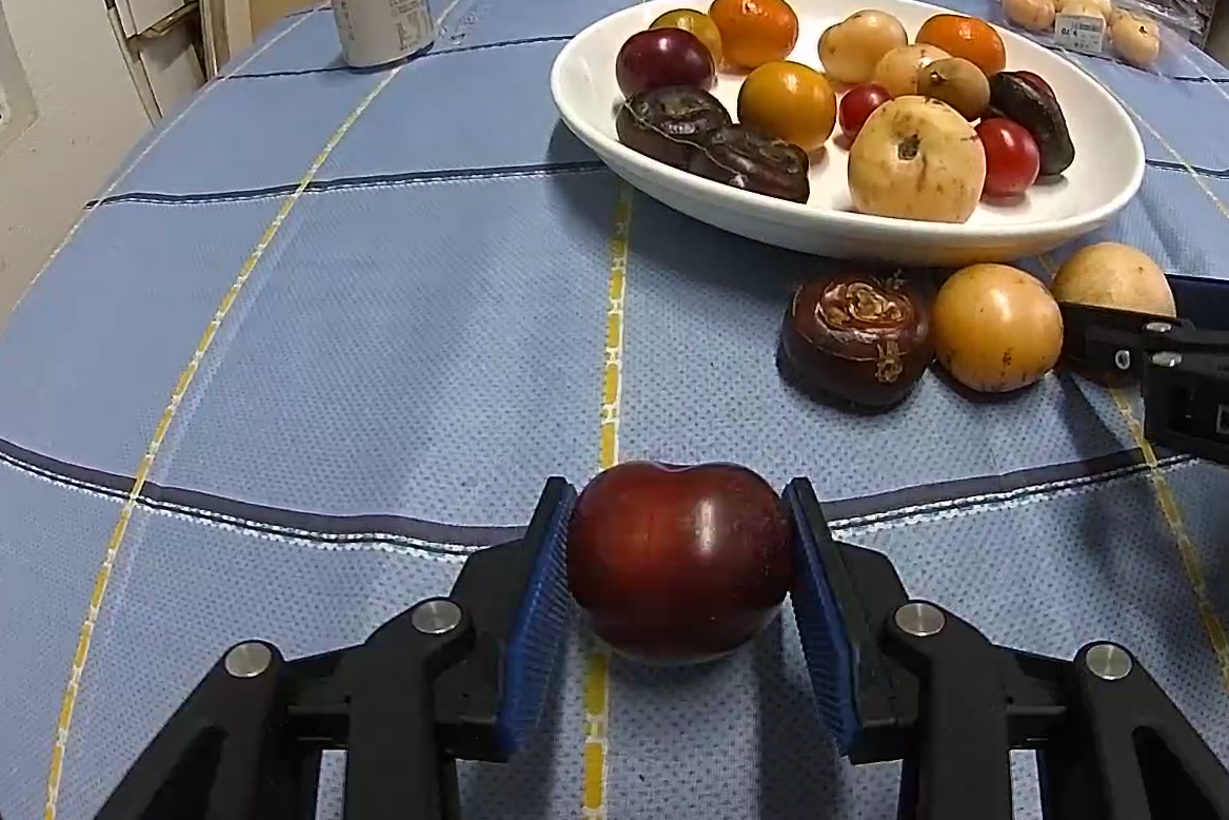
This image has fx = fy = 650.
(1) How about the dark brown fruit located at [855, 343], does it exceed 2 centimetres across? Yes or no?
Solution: yes
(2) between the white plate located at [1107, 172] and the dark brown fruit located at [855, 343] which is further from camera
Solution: the white plate
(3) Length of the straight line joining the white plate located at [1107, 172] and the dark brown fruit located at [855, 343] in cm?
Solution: about 15.4 centimetres
